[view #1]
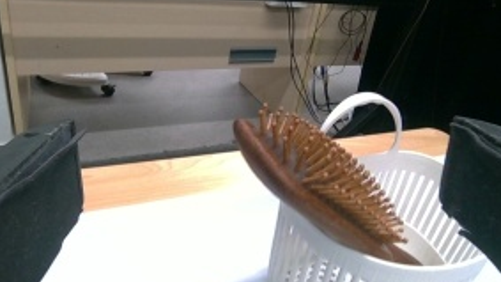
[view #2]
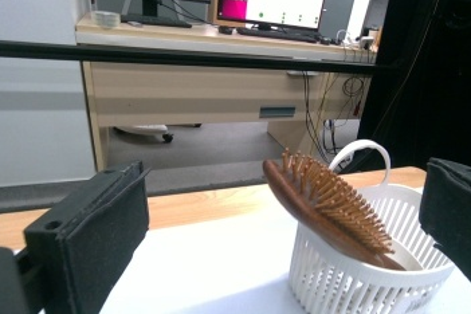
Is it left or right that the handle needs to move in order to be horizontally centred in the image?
Left

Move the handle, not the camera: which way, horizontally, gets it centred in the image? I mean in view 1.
Left

